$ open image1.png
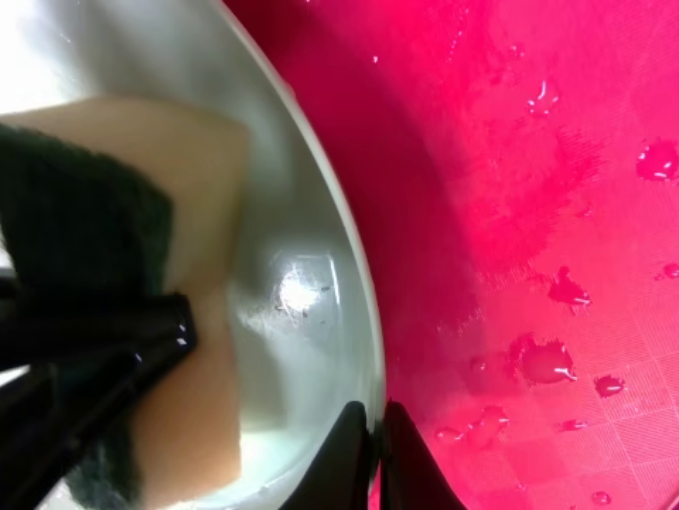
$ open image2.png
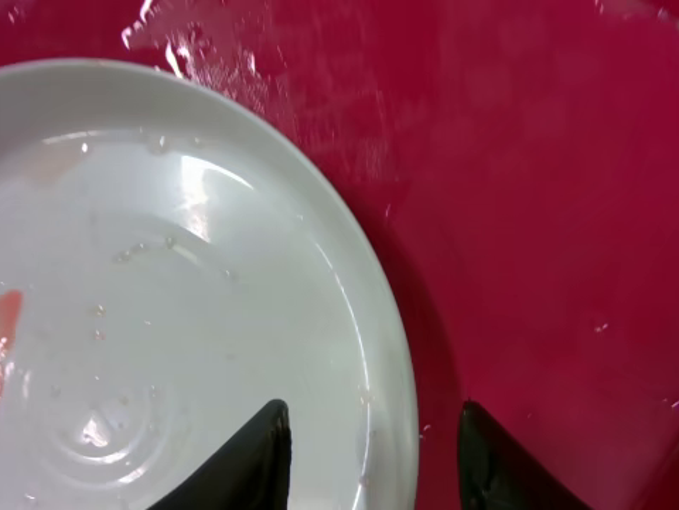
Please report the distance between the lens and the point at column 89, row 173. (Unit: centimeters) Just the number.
13.7
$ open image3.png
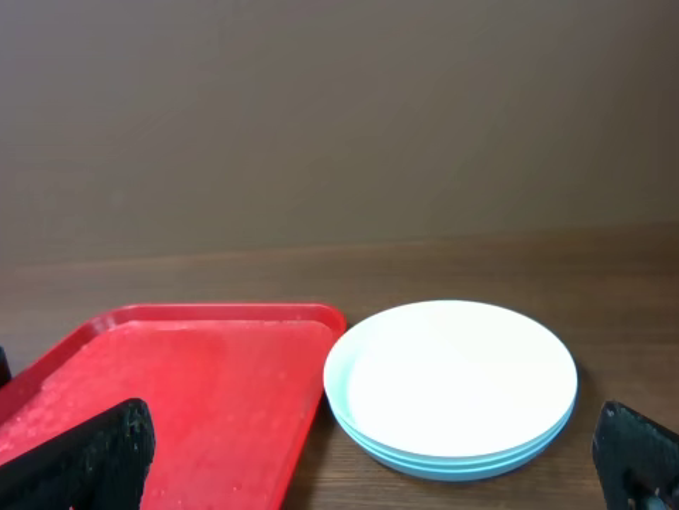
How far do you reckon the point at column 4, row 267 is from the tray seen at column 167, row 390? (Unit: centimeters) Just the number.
53.3
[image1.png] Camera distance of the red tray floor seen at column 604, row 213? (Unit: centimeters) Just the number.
8.0
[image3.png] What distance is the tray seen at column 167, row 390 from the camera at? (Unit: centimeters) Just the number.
40.6
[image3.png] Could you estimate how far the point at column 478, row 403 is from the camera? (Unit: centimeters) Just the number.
32.5
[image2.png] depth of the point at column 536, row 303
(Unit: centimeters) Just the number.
11.8
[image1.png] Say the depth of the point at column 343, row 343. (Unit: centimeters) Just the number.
10.8
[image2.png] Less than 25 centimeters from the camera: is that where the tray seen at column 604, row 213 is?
Yes.
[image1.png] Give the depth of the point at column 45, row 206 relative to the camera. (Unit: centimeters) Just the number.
8.4
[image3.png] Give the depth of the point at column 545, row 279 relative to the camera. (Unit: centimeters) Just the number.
47.4
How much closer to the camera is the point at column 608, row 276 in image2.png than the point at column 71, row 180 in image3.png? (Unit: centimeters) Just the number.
57.7
